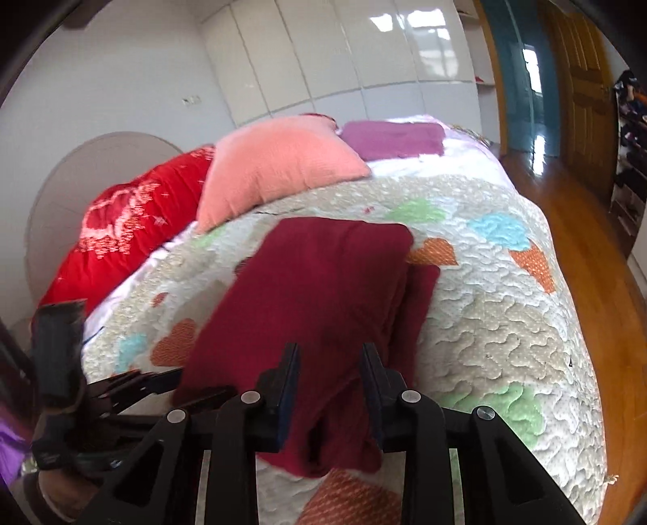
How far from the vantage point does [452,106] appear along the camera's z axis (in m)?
1.281

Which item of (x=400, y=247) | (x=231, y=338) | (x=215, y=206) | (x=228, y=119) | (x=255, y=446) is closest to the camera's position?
(x=255, y=446)

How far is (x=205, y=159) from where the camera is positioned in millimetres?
679

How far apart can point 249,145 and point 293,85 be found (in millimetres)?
1682

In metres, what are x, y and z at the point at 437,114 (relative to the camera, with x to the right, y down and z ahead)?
(0.833, -1.278, 1.375)

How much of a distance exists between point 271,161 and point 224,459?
0.531 m

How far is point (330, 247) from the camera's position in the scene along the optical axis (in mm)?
247

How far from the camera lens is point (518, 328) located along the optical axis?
0.175m

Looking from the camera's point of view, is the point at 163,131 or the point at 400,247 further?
the point at 163,131

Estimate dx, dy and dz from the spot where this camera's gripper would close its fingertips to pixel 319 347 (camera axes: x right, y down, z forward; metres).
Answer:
(-0.005, 0.007, 0.047)

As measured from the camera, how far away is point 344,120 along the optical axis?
1.646m

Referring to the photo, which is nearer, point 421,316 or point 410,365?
point 410,365

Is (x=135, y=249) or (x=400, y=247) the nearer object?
(x=400, y=247)

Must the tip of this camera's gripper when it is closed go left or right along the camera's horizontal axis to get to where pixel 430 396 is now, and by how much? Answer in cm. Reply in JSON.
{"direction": "right", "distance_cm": 8.1}

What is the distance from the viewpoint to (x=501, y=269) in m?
0.230

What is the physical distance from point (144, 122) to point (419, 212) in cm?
197.2

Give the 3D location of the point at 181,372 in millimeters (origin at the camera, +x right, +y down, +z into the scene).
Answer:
(-137, 82, 200)

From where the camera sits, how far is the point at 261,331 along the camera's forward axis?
0.200 m

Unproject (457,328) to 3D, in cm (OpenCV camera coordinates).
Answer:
(12.0, 3.8, 20.1)

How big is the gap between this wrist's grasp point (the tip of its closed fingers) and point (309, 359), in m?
0.045

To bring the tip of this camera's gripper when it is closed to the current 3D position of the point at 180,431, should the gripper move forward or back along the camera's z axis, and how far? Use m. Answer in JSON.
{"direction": "back", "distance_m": 0.072}

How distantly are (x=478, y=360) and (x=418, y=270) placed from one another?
0.363 feet

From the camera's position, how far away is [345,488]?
0.433 feet

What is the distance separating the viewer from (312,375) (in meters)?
0.161

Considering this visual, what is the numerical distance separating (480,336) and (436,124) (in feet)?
2.707

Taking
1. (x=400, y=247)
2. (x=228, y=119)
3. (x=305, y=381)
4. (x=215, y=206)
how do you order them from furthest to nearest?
(x=228, y=119) → (x=215, y=206) → (x=400, y=247) → (x=305, y=381)

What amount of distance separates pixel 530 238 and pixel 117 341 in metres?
0.705
